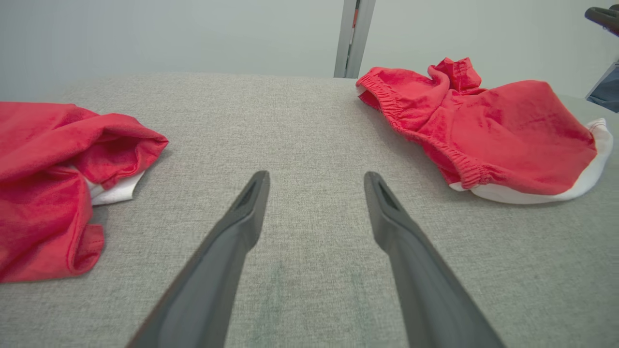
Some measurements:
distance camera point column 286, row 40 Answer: 60.9 centimeters
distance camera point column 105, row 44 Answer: 55.5 centimeters
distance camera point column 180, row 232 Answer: 15.8 centimeters
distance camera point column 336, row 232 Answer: 16.8 centimeters
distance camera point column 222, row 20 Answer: 56.0 centimeters
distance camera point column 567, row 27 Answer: 66.9 centimeters
